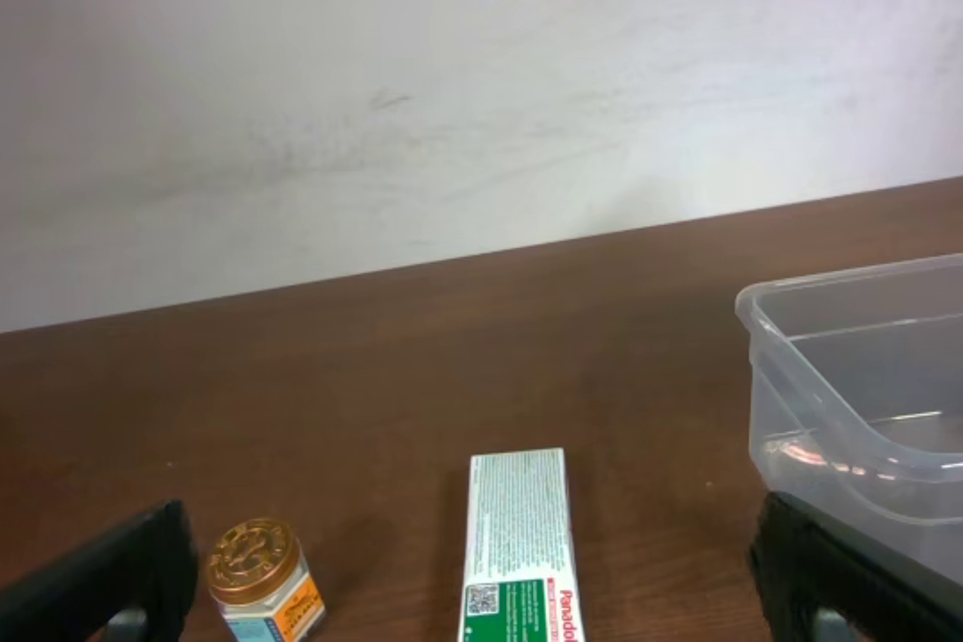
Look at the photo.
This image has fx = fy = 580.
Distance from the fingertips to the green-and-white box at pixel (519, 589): 16.7 cm.
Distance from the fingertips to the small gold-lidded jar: 18.4 cm.
